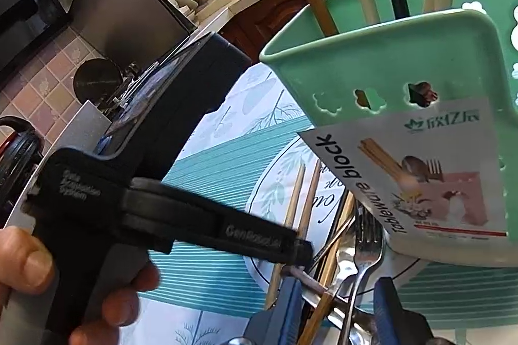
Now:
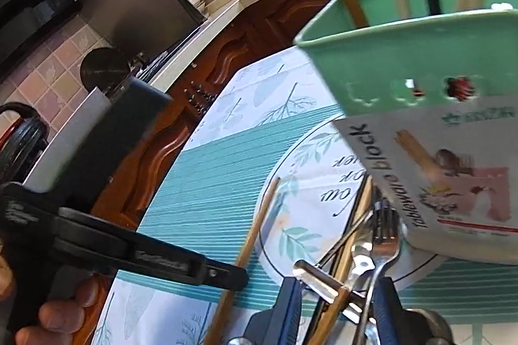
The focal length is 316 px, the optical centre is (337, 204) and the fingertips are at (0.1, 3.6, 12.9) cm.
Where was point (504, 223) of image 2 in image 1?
[482, 227]
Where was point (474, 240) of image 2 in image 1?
[454, 244]
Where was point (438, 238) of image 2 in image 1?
[417, 243]
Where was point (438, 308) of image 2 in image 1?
[423, 312]
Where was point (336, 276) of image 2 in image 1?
[321, 281]
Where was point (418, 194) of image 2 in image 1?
[392, 200]
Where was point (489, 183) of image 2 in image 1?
[461, 188]
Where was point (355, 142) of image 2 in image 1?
[322, 152]
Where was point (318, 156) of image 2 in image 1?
[303, 163]
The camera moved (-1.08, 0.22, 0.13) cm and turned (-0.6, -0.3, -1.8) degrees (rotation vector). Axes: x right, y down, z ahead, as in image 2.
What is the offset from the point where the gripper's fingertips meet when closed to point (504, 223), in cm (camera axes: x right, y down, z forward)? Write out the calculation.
In image 1: (482, 227)
Lens distortion: too large to triangulate
Estimated depth ≈ 13.0 cm
Right of the camera ≈ 7.7 cm
Down from the camera ≈ 0.9 cm
From the fingertips = (right, down, depth) - fingertips = (7.7, 0.9, 13.0) - (0.1, 3.6, 12.9) = (7.6, -2.7, 0.1) cm
Between the fingers? no
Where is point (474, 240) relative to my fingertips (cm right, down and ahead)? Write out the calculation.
In image 1: (454, 244)
Lens distortion: too large to triangulate
Estimated depth ≈ 15.9 cm
Right of the camera ≈ 7.4 cm
Down from the camera ≈ 2.0 cm
From the fingertips = (right, down, depth) - fingertips = (7.4, 2.0, 15.9) - (0.1, 3.6, 12.9) = (7.3, -1.6, 3.0) cm
Between the fingers? no
